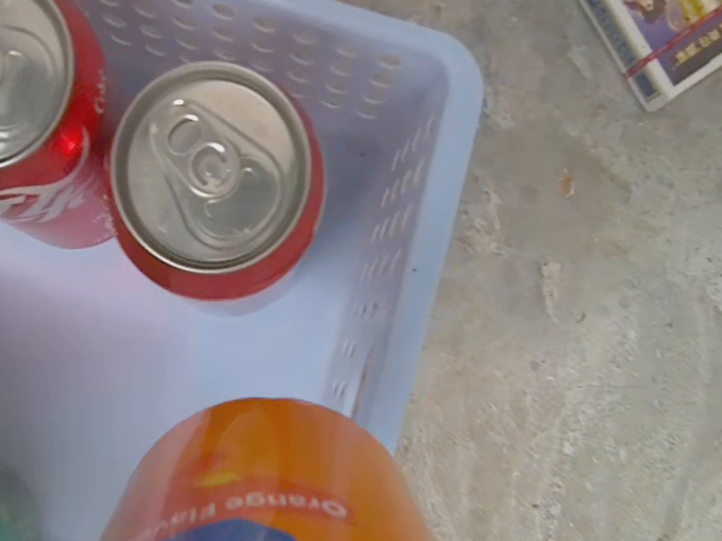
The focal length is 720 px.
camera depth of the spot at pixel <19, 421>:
287 millimeters
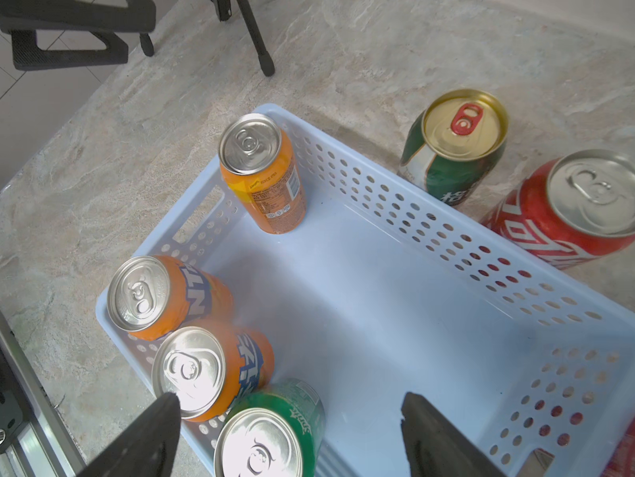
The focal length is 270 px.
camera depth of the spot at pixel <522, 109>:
336 millimeters
